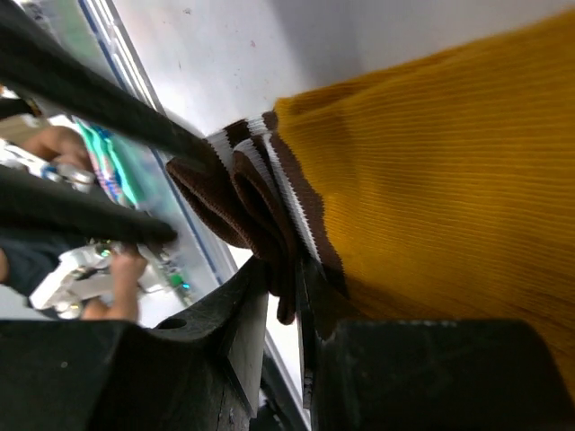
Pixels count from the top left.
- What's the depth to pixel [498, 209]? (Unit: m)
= 0.062
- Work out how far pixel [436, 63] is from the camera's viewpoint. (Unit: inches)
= 2.5
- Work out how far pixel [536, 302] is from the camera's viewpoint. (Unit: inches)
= 2.6
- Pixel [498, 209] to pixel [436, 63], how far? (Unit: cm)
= 2.9
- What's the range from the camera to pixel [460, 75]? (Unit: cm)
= 5.8
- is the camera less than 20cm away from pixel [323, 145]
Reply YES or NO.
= YES
